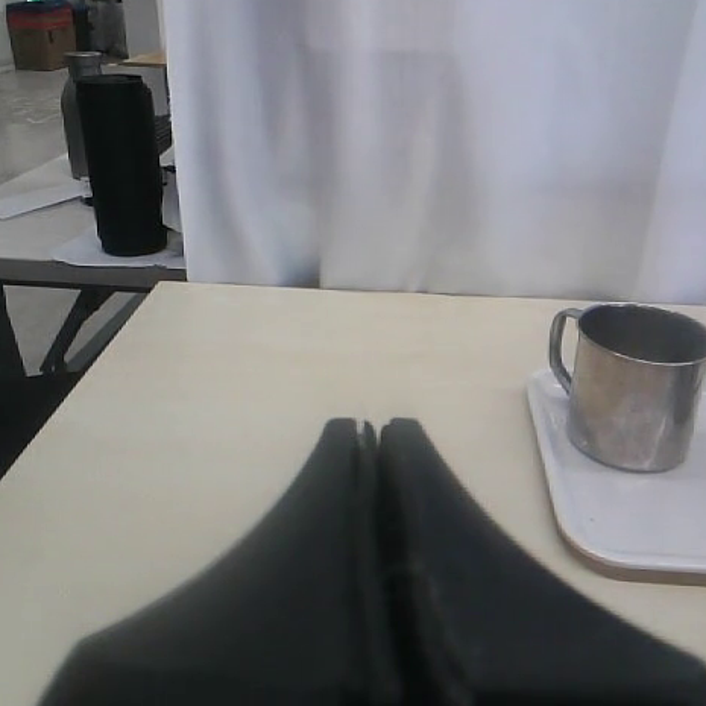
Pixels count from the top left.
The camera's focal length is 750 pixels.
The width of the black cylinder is 8 centimetres.
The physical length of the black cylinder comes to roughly 20 centimetres.
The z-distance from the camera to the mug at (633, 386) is 48 centimetres.
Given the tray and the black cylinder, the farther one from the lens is the black cylinder.
